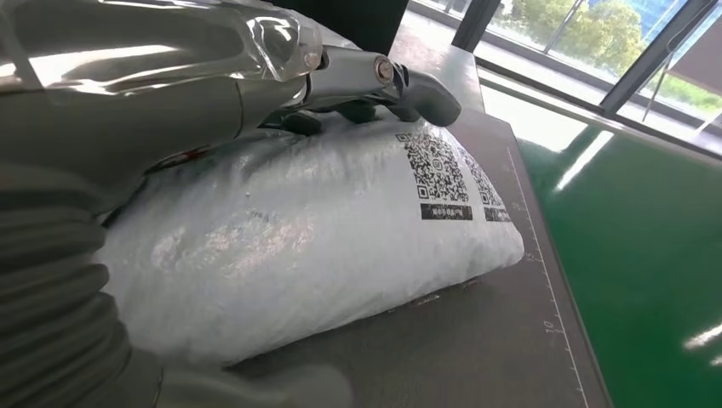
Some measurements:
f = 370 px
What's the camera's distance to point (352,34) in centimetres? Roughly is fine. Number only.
26
